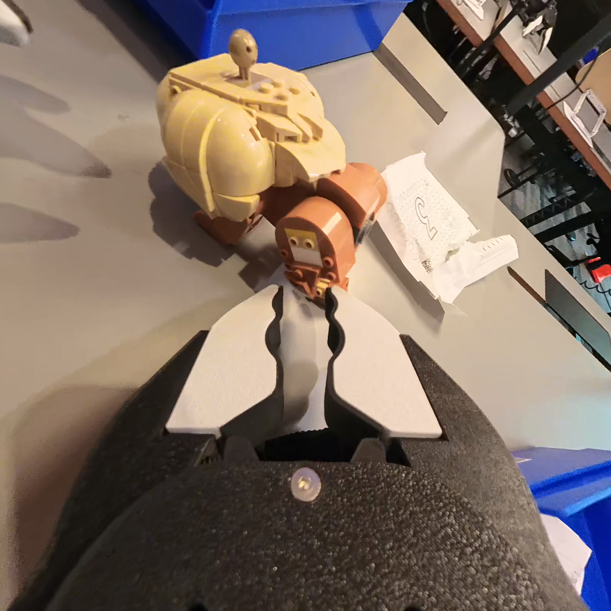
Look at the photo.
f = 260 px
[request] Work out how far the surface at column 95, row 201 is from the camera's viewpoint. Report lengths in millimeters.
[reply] About 130 mm.
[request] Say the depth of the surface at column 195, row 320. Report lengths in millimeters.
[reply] Looks like 135 mm.
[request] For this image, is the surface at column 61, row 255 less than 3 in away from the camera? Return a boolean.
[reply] false
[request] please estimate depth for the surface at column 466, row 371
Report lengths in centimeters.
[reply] It's 21.9 cm away.
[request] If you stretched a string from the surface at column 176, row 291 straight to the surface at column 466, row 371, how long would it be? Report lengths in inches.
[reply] I get 9.1 in.
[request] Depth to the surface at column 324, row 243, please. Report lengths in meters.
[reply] It's roughly 0.105 m from the lens.
